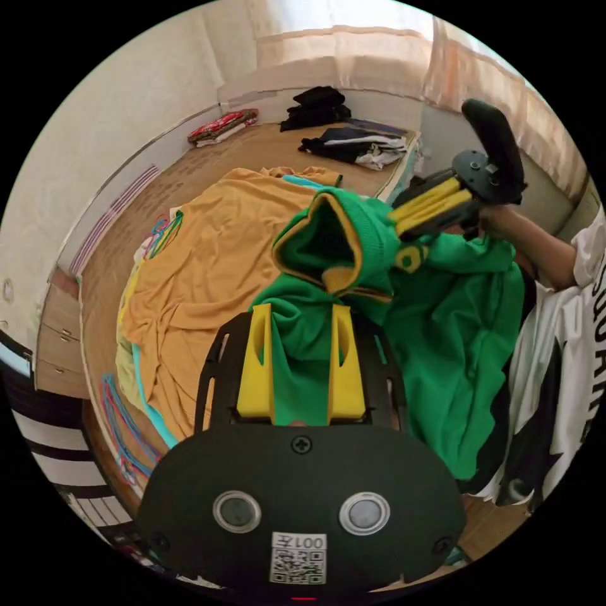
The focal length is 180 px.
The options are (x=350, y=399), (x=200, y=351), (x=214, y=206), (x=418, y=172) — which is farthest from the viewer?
(x=418, y=172)

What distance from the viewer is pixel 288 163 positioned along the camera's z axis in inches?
22.24

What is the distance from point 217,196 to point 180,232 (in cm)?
15.0

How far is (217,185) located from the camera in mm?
450

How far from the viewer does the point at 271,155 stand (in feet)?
2.065

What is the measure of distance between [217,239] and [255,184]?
0.212m

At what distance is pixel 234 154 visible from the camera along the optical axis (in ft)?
2.424

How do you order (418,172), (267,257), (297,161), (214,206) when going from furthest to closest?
(418,172), (297,161), (214,206), (267,257)

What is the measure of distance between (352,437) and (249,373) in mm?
50

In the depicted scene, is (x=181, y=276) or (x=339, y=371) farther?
(x=181, y=276)

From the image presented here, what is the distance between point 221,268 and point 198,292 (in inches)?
2.59

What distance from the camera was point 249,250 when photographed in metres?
0.326

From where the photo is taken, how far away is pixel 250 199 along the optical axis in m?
0.385

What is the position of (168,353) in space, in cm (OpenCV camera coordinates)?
(-24.7, 8.4, 25.3)

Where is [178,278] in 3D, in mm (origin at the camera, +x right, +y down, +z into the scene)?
(-288, -64, 336)

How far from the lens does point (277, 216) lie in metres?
0.348

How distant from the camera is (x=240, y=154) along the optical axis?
71.9 cm

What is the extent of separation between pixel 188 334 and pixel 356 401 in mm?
305

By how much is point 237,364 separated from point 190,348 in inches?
9.57

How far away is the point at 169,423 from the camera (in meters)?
0.204

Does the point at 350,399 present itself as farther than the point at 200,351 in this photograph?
No

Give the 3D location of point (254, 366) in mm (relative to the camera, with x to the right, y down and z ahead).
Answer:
(-24, 28, 77)
